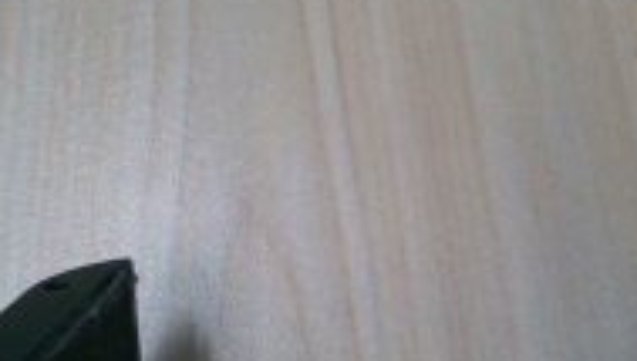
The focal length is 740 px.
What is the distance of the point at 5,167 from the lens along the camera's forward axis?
0.396 ft

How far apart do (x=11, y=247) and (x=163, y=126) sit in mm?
30

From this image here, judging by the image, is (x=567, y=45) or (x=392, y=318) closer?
(x=392, y=318)

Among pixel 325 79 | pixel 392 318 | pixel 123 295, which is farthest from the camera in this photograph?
pixel 325 79

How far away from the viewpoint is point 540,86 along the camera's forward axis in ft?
0.398

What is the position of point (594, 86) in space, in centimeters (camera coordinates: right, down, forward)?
(4.6, -1.6, 12.1)

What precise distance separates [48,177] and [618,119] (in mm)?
92

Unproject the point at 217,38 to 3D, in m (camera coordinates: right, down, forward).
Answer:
(-0.017, -0.024, 0.130)

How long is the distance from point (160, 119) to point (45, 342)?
0.060m

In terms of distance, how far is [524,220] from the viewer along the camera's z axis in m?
0.110

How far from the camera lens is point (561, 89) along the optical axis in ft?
0.397

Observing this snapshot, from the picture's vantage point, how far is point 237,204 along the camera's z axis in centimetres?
11.5

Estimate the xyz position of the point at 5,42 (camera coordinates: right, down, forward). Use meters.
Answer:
(-0.054, -0.024, 0.132)

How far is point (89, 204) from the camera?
4.59 inches

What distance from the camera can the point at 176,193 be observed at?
0.116 meters

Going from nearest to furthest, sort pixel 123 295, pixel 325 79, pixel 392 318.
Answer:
pixel 123 295 → pixel 392 318 → pixel 325 79

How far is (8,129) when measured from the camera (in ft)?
0.407

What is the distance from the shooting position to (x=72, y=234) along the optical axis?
114mm

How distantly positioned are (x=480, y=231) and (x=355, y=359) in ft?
0.090

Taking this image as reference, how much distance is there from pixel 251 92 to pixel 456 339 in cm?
5.3

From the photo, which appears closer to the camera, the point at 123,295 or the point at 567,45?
the point at 123,295

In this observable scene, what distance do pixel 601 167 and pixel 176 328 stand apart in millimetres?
70
